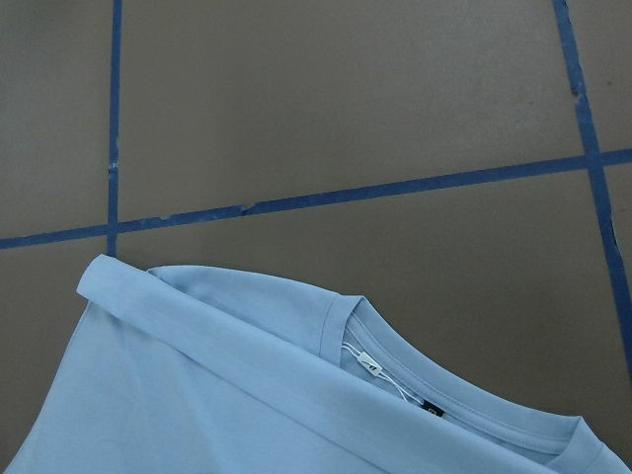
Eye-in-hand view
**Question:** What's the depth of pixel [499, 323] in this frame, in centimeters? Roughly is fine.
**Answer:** 32 centimeters

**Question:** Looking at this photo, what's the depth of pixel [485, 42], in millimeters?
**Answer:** 360 millimeters

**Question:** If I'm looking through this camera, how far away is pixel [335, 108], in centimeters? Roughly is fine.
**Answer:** 38 centimeters

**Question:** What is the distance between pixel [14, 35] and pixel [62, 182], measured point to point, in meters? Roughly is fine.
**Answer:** 0.20 meters

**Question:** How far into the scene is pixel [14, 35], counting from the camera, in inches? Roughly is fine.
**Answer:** 19 inches

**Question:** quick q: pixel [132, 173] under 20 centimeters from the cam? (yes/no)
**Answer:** no

